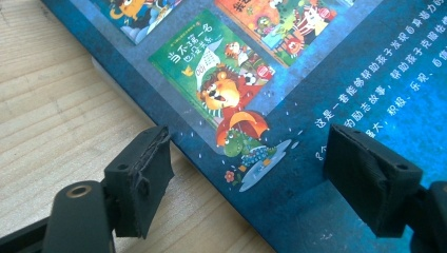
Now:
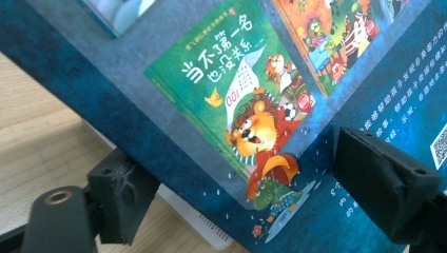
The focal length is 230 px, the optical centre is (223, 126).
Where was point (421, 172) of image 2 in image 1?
on the gripper
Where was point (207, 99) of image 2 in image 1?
moved
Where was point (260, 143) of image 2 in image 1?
moved
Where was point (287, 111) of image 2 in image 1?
moved
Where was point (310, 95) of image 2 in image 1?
moved
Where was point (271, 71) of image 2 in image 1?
moved
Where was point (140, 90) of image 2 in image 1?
moved
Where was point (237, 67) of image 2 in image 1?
moved
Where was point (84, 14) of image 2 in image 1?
moved
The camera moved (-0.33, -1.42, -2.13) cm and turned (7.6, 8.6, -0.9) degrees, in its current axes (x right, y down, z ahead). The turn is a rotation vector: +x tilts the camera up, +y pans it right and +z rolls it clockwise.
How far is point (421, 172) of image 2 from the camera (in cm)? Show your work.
Same point in image 1: it moves with the camera, so can't triangulate
Depth ≈ 6.4 cm
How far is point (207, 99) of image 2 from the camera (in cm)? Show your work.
Same point in image 1: it moved, so can't triangulate
Depth ≈ 6.9 cm
